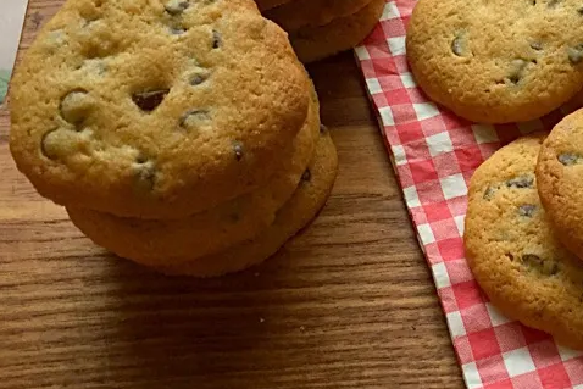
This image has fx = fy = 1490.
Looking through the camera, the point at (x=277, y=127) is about 39cm away.
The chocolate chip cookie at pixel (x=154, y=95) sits 39cm from the camera.
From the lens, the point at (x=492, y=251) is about 42cm away.
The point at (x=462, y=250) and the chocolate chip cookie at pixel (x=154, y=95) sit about 10cm from each other.
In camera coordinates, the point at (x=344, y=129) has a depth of 46cm.
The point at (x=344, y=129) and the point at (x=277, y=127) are 7cm apart.
